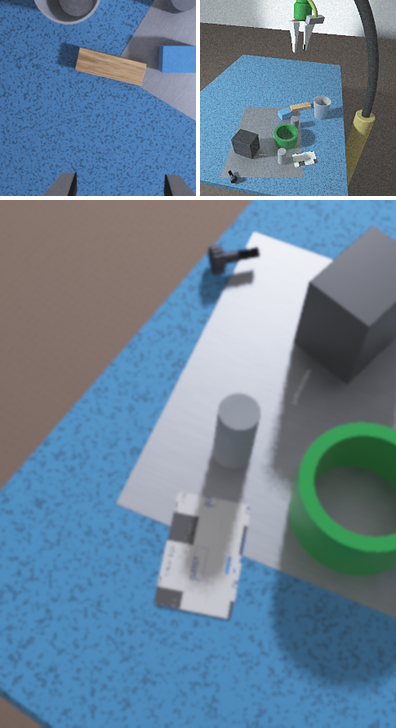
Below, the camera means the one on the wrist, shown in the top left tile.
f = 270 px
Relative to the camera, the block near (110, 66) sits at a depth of 401 mm.
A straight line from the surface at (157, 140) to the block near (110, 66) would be 148 mm long.
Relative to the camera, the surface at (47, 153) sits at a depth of 457 mm.
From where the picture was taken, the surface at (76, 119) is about 441 mm away.
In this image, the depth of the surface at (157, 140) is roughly 444 mm.
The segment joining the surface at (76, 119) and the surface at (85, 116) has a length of 15 mm.
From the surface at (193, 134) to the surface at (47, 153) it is 247 mm.
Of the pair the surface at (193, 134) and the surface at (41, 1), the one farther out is the surface at (193, 134).
